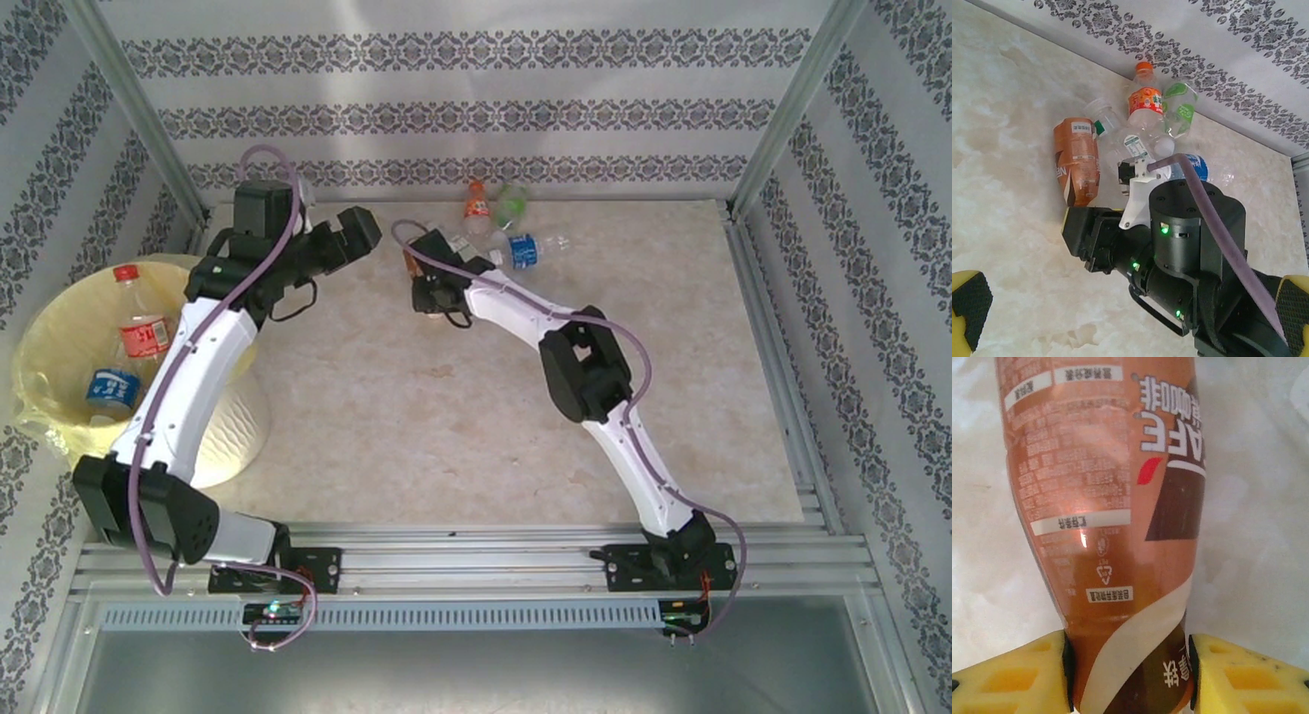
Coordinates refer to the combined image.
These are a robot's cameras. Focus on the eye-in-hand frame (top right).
need width of the orange-capped bottle at <1145, 96>

2.1 inches.

Between the orange-capped bottle at <1145, 96> and the green-labelled bottle at <1179, 104>, how far is it?

2.9 inches.

What's the depth to the orange-capped bottle at <1145, 96>?

18.6 inches.

Camera-to-green-labelled bottle at <1179, 104> range?

20.1 inches.

